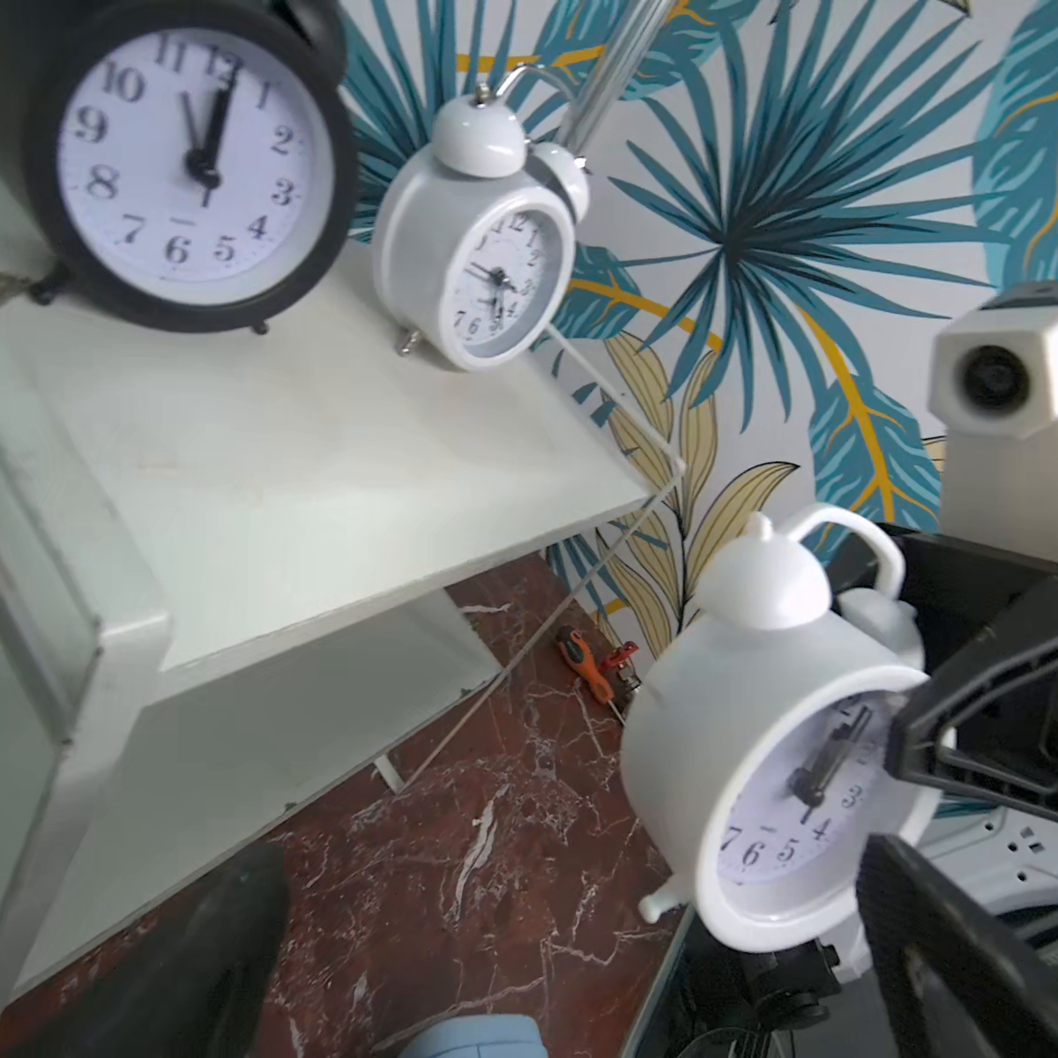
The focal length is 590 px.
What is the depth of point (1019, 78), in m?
0.57
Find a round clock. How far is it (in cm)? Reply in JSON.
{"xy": [793, 699], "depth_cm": 14.0}
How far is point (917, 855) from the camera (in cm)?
8.5
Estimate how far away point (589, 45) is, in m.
0.72
